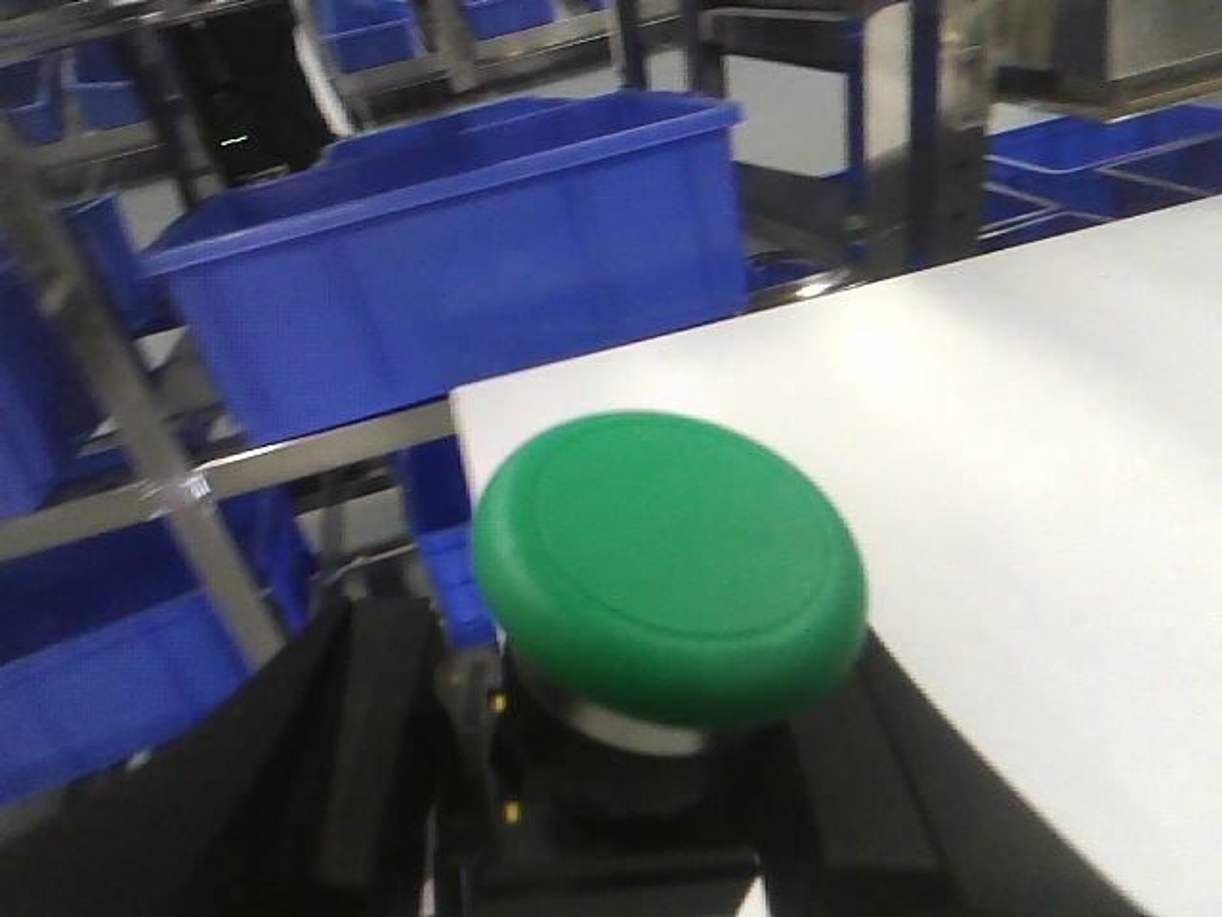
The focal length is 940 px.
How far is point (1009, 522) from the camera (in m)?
0.493
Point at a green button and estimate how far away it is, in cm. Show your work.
Location: (663, 564)
Opposite edges: (483, 494), (859, 645)
Size in the image = √((859 − 483)² + (645 − 494)²) = 405 px
True size ≈ 3.7 cm
Distance = focal length × true size ÷ size in the image = 940 × 3.7 ÷ 405 = 8.6 cm
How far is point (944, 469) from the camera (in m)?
0.535
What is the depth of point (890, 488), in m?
0.530
